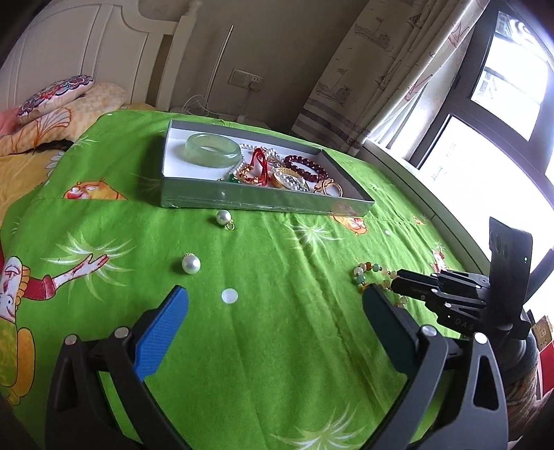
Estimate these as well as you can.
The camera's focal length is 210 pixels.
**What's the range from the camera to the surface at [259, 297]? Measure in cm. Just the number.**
15.3

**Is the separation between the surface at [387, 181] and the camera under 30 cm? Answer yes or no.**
No

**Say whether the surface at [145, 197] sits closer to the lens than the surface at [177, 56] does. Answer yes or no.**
Yes

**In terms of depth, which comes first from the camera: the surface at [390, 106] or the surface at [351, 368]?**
surface at [351, 368]

